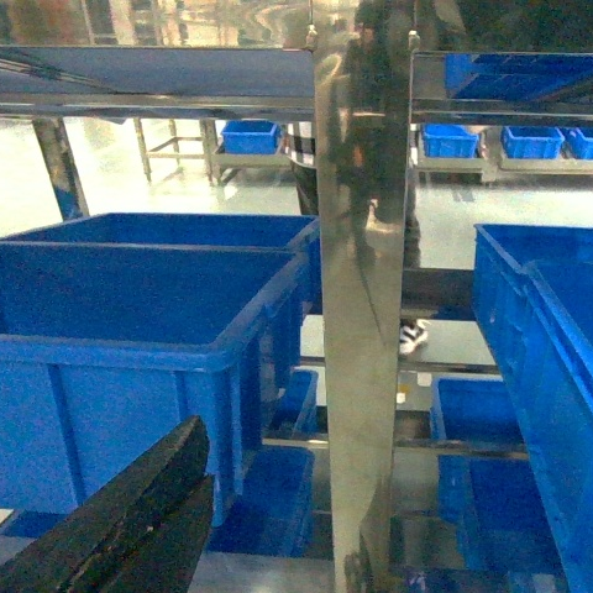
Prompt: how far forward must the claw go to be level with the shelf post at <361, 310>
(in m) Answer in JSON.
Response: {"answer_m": 0.127}

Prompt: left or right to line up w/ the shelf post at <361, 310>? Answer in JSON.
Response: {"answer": "left"}

